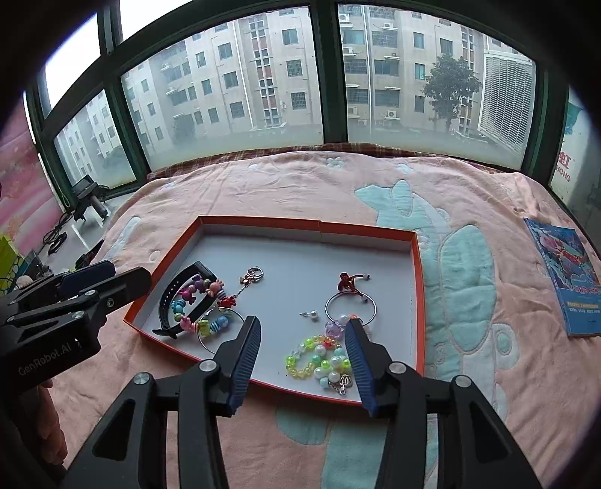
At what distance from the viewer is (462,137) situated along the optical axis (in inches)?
16.77

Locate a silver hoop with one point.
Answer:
(350, 309)

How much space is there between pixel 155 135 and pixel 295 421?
2.493 feet

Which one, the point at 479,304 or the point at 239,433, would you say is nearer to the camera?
the point at 239,433

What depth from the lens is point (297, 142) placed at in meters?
0.523

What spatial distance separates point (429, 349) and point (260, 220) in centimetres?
25.0

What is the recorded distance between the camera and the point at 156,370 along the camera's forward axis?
7.37 inches

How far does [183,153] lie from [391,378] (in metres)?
0.721

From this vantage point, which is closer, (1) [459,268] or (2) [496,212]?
(1) [459,268]

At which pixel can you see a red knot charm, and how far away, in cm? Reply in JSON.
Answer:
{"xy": [348, 282], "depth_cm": 22.6}

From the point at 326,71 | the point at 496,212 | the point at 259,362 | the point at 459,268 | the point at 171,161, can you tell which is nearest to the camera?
the point at 259,362

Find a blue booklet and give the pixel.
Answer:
(567, 275)

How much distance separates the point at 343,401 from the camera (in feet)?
0.443

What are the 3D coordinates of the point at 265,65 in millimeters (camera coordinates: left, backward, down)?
(82, -382, -443)

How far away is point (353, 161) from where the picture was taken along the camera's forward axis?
0.440m

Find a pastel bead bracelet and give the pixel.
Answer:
(319, 357)

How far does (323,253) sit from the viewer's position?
0.276 meters

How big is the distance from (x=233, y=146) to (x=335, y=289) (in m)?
0.507

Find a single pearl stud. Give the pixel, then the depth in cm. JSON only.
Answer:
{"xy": [311, 314], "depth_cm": 22.1}

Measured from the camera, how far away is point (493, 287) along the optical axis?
0.206 meters

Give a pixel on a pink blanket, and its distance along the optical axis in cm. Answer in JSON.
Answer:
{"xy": [263, 181], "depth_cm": 42.9}

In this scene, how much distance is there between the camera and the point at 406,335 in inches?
7.52

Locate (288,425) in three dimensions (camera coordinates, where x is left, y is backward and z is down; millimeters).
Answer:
(11, -150, 131)
